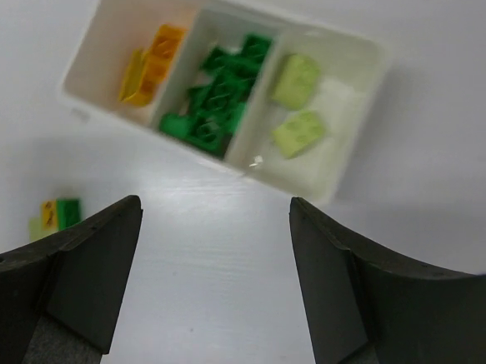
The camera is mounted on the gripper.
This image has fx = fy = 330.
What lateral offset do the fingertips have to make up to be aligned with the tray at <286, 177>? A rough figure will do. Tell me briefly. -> From here, 7 centimeters to the right.
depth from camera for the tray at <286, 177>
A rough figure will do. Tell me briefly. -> Close to 34 centimeters.
